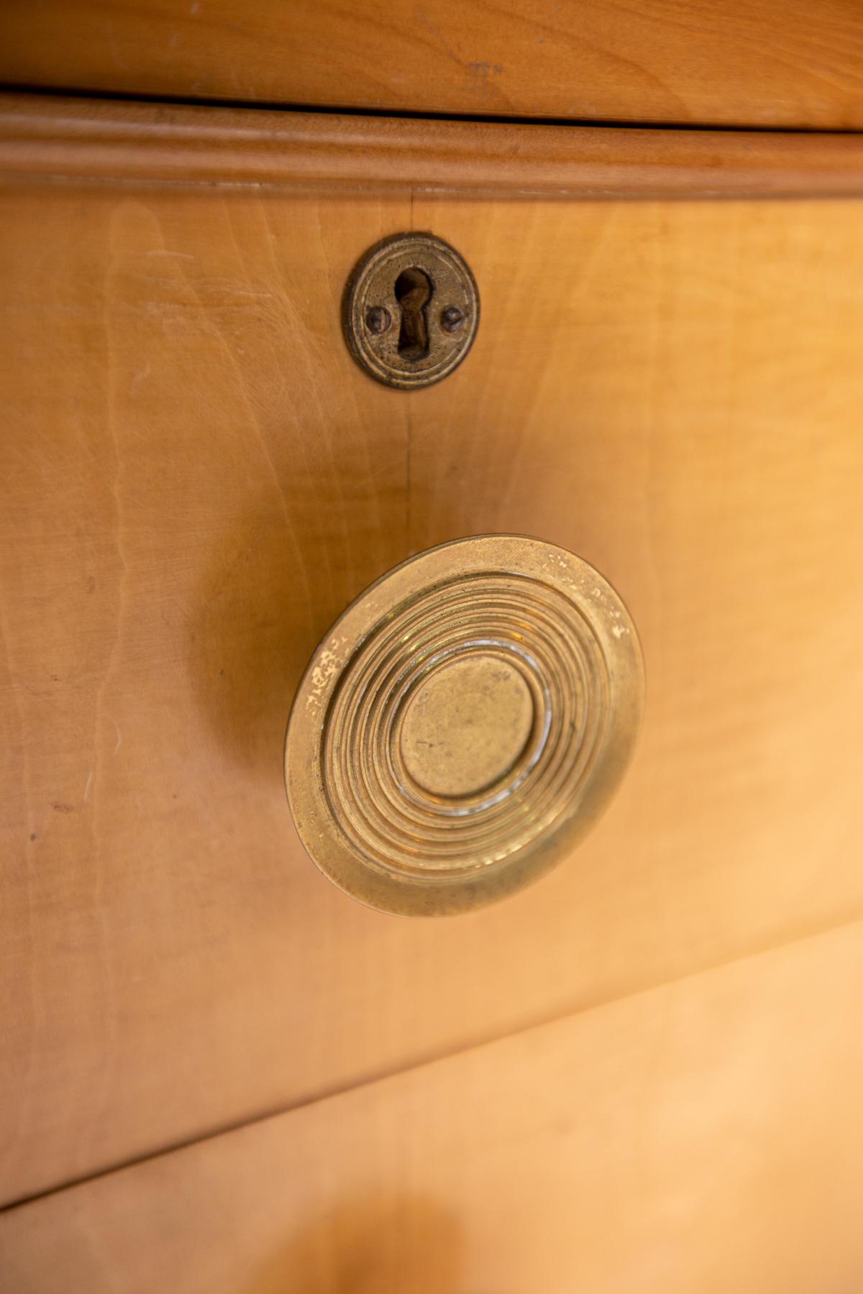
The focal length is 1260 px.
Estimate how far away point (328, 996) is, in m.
0.201
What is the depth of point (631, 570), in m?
0.198
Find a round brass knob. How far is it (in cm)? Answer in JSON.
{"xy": [463, 724], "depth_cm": 17.3}
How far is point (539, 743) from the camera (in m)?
0.178
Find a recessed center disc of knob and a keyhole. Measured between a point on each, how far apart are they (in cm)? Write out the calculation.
Recessed center disc of knob: at (466, 726), depth ≈ 17.3 cm
Keyhole: at (413, 312), depth ≈ 16.6 cm
Offset in the image plane ≈ 5.5 cm
Depth offset = 17.3 - 16.6 = 0.7 cm
Distance = √(offset in the image plane² + depth offset²) = √(5.5² + 0.7²) = 5.5 cm
